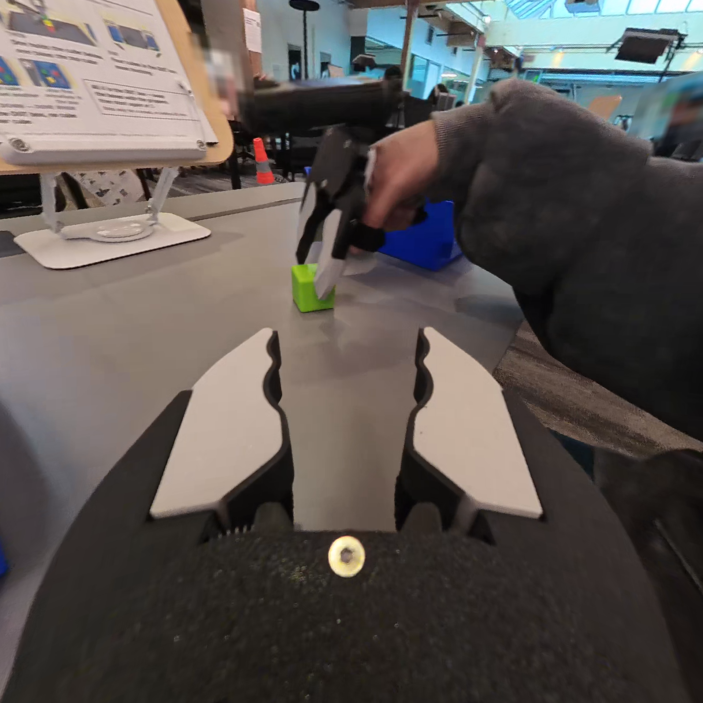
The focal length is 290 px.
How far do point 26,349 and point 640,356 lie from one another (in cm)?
51.9

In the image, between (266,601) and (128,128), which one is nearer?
(266,601)

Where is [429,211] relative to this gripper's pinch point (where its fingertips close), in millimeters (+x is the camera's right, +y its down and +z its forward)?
(110, -186, 269)

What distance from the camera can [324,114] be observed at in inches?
8.57

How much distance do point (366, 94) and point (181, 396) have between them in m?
0.250

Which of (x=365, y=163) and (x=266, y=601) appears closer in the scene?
(x=266, y=601)

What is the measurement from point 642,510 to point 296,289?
372mm

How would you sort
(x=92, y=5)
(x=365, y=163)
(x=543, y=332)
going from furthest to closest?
1. (x=92, y=5)
2. (x=543, y=332)
3. (x=365, y=163)

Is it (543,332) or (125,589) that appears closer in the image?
(125,589)

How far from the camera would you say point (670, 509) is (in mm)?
234

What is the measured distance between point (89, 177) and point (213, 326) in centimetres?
236.4

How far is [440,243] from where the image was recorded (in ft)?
1.409

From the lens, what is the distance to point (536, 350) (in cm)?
155.3

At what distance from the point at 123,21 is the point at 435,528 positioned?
60.9 centimetres

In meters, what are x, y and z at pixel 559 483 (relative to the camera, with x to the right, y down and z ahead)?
(0.045, 0.029, 0.064)

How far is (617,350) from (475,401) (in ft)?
0.812

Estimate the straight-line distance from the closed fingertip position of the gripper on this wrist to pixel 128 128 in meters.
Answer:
0.431

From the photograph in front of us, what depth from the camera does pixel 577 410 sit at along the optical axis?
4.047 feet

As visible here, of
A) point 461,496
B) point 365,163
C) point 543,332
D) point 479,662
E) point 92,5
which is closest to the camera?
point 479,662

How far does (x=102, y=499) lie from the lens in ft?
0.201

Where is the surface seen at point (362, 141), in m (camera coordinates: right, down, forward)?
(0.009, -0.168, 0.236)

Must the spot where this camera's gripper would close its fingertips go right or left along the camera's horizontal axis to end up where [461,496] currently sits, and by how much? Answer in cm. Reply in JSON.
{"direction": "right", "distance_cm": 2.5}

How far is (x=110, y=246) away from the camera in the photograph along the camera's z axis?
42.9 centimetres

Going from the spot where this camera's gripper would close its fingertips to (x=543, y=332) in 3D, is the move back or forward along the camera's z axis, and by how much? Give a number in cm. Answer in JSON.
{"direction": "forward", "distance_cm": 15.7}

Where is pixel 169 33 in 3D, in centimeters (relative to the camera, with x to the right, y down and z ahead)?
(-24.7, -43.0, 39.9)

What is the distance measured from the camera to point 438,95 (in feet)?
11.009

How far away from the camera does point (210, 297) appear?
1.153ft
